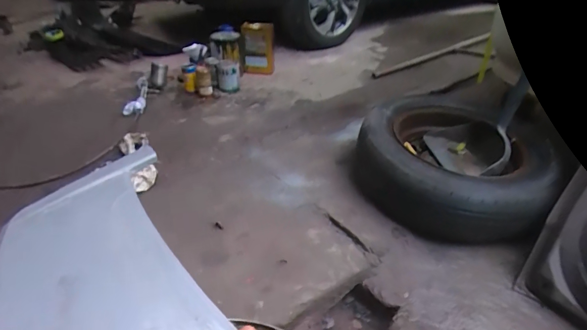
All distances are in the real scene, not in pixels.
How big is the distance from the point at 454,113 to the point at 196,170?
937 millimetres

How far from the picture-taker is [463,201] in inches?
35.32

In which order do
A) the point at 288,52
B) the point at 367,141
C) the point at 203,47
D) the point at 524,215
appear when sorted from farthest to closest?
the point at 288,52 → the point at 203,47 → the point at 367,141 → the point at 524,215

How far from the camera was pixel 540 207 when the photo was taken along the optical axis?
0.905 metres

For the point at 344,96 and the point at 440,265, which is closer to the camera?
the point at 440,265

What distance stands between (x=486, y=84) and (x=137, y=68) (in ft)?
6.247

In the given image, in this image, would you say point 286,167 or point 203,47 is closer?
point 286,167

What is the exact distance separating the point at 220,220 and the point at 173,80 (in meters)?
1.146

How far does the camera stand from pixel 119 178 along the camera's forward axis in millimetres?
624

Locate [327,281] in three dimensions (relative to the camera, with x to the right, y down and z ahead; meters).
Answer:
(0.083, 0.285, 0.873)

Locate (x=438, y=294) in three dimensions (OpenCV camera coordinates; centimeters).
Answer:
(36.1, 32.4, 89.1)

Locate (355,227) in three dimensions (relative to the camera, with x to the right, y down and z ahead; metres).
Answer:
(0.177, 0.177, 1.014)

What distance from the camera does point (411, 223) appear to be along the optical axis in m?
0.999

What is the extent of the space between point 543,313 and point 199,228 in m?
0.881

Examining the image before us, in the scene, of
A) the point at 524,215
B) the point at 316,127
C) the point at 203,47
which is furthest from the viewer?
the point at 203,47

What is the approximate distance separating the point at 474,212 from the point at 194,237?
0.729 m

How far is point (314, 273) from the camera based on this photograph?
2.903ft

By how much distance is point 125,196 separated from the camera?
59.2cm

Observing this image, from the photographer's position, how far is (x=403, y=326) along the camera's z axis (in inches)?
32.78

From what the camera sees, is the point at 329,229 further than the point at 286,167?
No

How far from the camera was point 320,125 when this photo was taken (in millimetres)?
1519

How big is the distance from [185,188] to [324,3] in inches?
66.32

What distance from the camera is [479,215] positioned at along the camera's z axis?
3.031 feet
